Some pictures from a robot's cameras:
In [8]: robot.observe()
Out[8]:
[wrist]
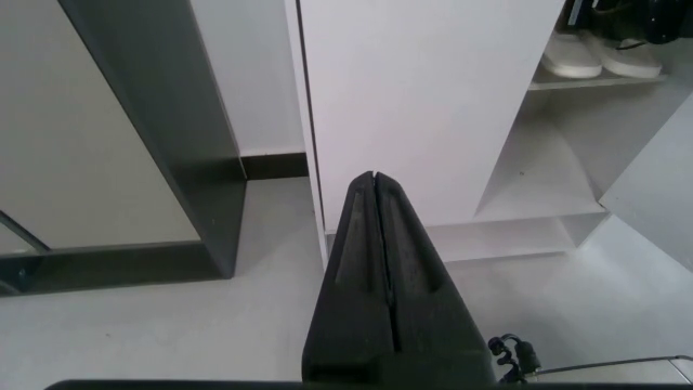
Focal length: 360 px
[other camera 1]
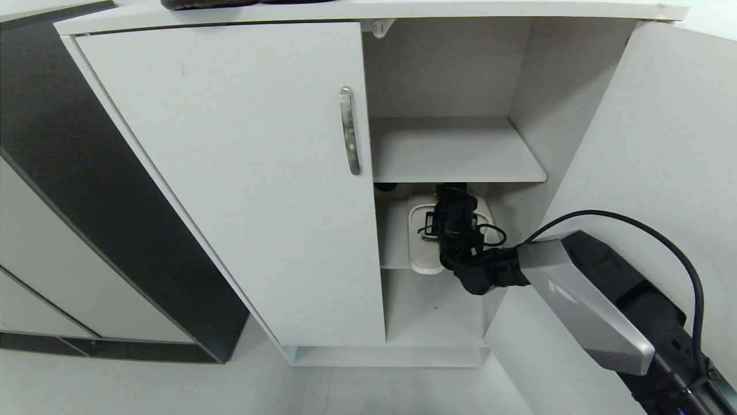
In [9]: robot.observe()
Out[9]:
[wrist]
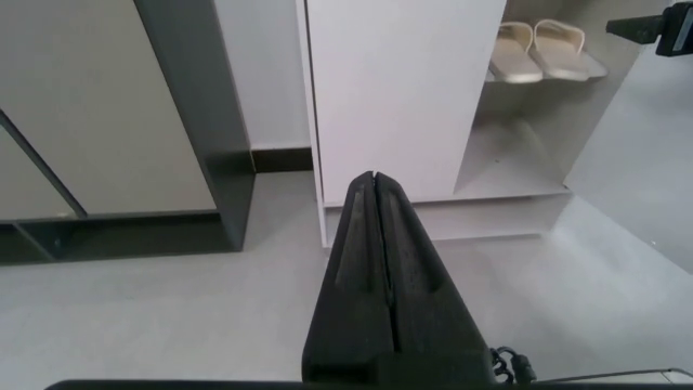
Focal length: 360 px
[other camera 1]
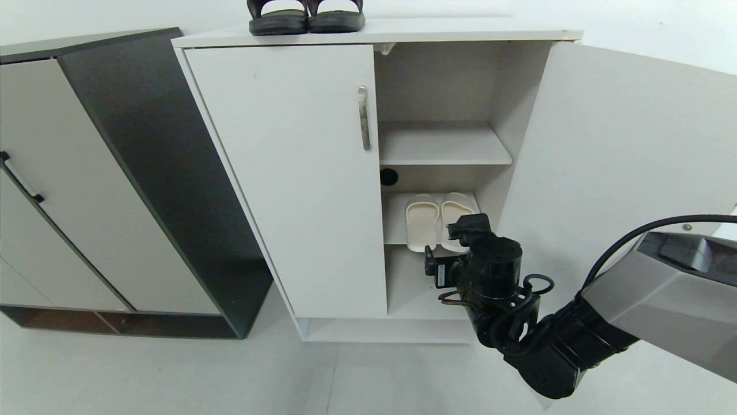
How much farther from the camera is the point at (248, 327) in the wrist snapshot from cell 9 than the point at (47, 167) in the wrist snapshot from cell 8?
8.4 inches.
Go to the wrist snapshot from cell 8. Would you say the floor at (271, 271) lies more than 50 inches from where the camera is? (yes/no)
No.
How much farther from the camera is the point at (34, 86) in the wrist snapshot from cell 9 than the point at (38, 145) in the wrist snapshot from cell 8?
2.4 inches.
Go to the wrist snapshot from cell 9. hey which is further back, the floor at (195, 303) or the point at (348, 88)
The floor at (195, 303).
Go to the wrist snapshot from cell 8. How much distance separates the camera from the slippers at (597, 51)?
16.4 inches.
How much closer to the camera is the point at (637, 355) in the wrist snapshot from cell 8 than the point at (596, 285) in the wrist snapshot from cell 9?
4.7 inches.
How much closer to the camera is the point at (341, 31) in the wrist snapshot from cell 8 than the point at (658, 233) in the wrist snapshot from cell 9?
7.2 inches.
